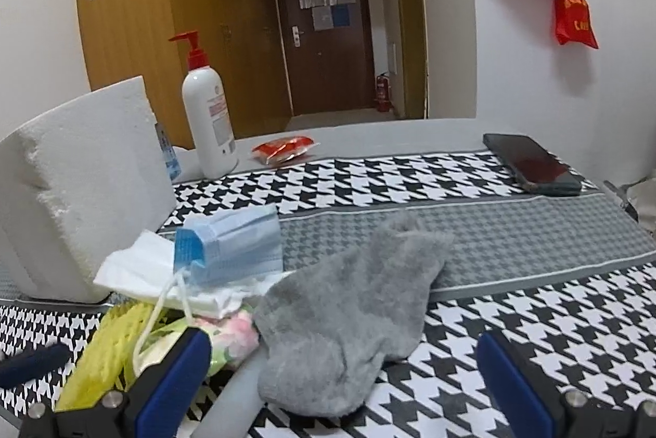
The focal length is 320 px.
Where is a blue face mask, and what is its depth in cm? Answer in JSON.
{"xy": [228, 247], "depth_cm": 16.8}
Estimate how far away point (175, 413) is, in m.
0.073
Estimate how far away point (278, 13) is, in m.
2.983
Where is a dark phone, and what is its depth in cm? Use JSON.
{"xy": [537, 169], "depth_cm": 30.4}
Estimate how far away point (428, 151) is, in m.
0.392
